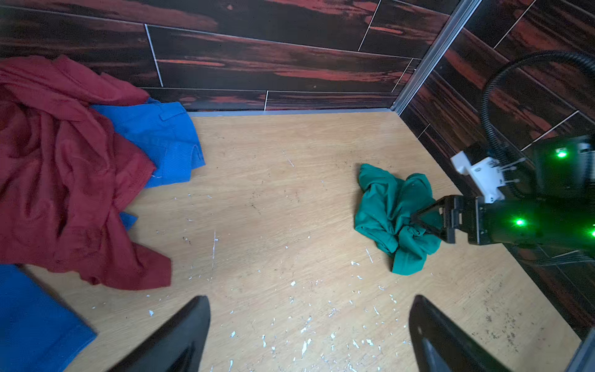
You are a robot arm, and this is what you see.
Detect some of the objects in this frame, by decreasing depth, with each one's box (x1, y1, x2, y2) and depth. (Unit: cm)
- blue cloth: [92, 98, 205, 188], 38.5 cm
- blue cloth: [120, 212, 138, 231], 30.2 cm

